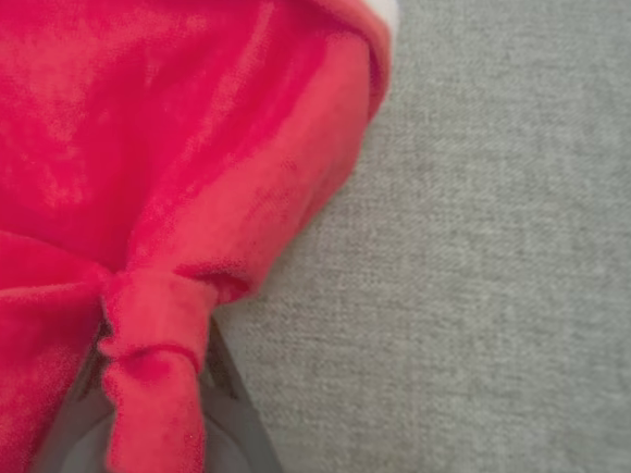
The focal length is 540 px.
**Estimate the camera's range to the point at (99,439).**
6.4 cm.

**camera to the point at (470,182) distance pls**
12.0 cm.

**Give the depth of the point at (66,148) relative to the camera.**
8.9 cm.

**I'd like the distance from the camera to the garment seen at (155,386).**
6.8 cm.

